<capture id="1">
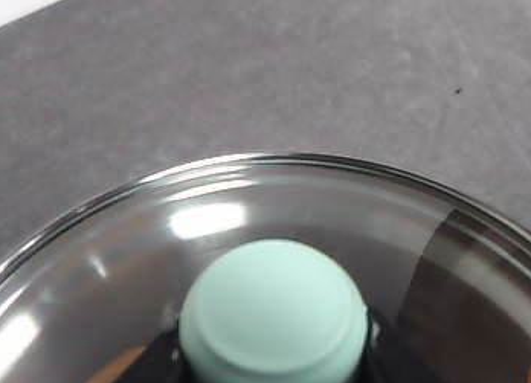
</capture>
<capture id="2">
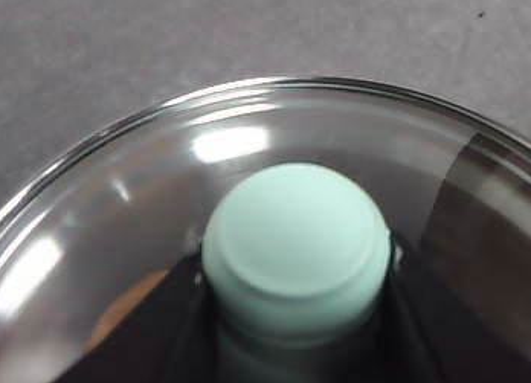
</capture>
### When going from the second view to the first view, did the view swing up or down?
up

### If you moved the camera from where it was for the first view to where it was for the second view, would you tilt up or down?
down

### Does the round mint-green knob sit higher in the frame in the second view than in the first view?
yes

